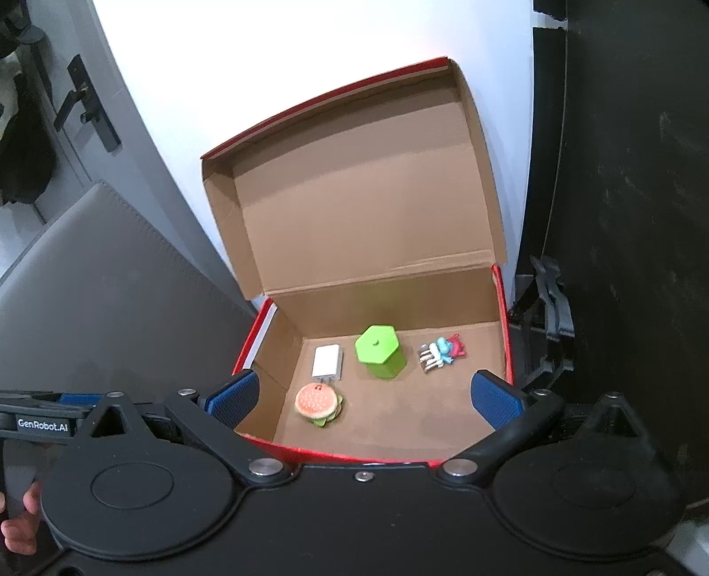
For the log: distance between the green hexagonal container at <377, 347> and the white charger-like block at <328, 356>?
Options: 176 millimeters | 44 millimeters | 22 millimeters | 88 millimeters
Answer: 88 millimeters
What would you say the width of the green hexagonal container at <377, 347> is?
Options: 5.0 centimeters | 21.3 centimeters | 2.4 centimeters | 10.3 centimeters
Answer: 5.0 centimeters
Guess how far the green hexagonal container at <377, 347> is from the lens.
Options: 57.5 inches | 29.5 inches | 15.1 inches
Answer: 15.1 inches
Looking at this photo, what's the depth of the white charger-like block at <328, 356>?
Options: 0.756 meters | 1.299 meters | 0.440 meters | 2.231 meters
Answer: 0.440 meters
